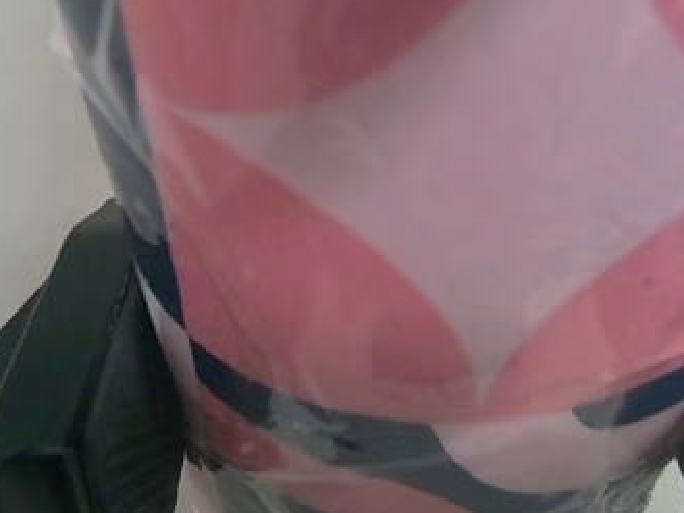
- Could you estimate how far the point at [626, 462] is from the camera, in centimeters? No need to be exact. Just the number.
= 7
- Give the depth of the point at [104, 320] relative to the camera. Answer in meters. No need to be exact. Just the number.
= 0.06
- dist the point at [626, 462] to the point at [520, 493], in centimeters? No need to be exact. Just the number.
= 1
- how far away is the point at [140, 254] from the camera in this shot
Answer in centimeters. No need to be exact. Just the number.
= 6
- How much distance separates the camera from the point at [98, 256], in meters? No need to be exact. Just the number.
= 0.07
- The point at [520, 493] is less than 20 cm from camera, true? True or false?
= True.
